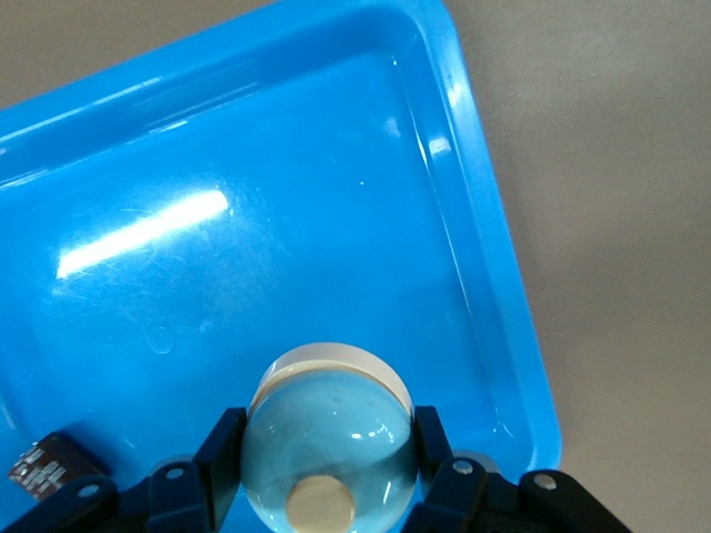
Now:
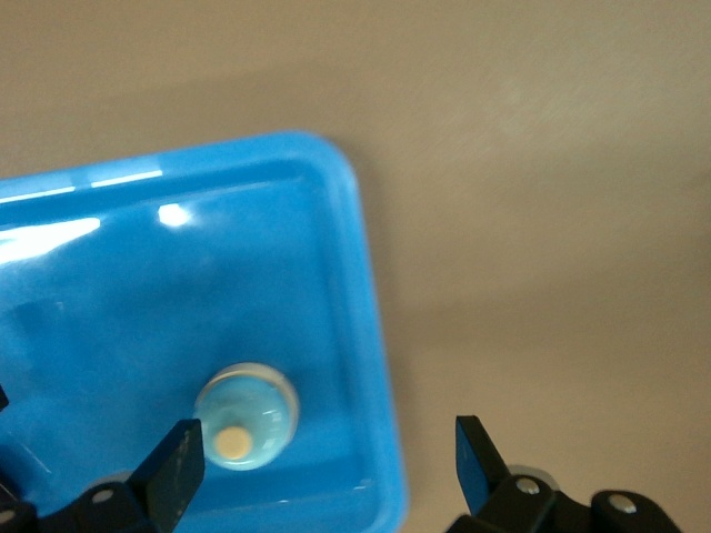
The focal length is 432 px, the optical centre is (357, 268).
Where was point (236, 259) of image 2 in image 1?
[315, 165]
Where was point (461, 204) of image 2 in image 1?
[595, 48]
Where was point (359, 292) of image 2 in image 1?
[482, 172]
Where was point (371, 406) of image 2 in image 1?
[512, 322]
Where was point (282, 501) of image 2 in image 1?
hidden
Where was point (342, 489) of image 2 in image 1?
[476, 435]
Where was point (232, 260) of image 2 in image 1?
[311, 167]
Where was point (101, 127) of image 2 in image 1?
[137, 29]
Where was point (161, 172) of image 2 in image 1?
[215, 52]
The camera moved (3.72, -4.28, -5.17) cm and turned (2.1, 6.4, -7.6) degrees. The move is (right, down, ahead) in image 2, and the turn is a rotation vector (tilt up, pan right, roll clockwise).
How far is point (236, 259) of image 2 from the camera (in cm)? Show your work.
In image 1: (315, 165)
Lens distortion: small
With the camera's turn undone = (315, 165) rotated by (-2.1, -6.4, 7.6) degrees = (279, 172)
Disparity in y = 172 - 259 = -87 px
Pixels from centre = 172 - 268 = -96 px
Depth = (focal length * move down - pixels from centre * move ahead) / disparity = (432 * (-4.28) - (-96) * (-5.17)) / (-87) = (-1848.96 - 496.32) / (-87) = -2345.28 / (-87) = 27.0 cm
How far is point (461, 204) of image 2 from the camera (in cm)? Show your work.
In image 1: (595, 48)
Lens distortion: small
With the camera's turn undone = (595, 48) rotated by (-2.1, -6.4, 7.6) degrees = (556, 107)
Disparity in y = 107 - 204 = -97 px
Pixels from centre = 107 - 268 = -161 px
Depth = (focal length * move down - pixels from centre * move ahead) / disparity = (432 * (-4.28) - (-161) * (-5.17)) / (-97) = (-1848.96 - 832.37) / (-97) = -2681.33 / (-97) = 27.6 cm
